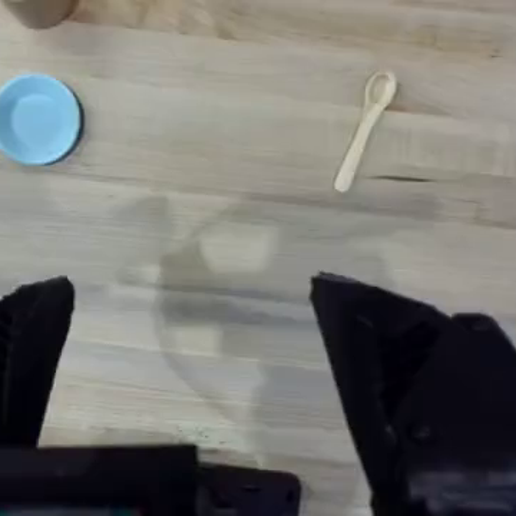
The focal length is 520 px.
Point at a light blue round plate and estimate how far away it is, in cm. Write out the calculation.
Location: (36, 119)
Endpoints: (35, 75), (35, 164)
Size in pixels = 164 - 75 = 89 px
Physical size ~ 7.7 cm
Depth = focal length * physical size / size in pixels = 520 * 7.7 / 89 = 45.0 cm
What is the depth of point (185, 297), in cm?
47.3
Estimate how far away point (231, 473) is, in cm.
47.2
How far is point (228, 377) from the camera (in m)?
0.476
